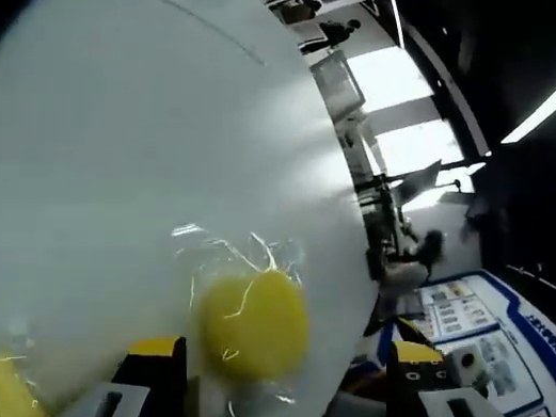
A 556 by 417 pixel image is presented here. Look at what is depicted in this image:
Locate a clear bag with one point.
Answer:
[238, 267]

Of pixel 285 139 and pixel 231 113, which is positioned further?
pixel 285 139

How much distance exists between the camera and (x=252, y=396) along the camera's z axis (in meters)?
0.133

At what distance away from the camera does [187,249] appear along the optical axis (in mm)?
139

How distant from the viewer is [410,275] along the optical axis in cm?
138.3

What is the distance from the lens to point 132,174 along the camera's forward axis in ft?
0.386

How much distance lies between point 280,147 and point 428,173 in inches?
27.18

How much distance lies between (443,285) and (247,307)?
3.901 m

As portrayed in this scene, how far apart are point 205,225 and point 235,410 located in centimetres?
14.3

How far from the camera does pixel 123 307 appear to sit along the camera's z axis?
0.292 ft

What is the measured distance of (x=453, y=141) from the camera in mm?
3180

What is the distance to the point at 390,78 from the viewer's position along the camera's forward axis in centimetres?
366.9

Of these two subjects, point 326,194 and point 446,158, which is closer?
point 326,194

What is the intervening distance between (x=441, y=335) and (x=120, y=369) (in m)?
2.678

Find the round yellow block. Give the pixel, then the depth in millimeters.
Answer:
[252,323], 117 millimeters

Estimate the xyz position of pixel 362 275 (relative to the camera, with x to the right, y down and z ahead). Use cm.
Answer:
(21.3, 16.7, 52.4)

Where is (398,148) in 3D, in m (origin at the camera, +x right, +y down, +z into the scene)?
(2.234, -1.180, 3.715)

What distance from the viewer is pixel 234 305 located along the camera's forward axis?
0.118 meters

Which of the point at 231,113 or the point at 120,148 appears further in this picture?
the point at 231,113
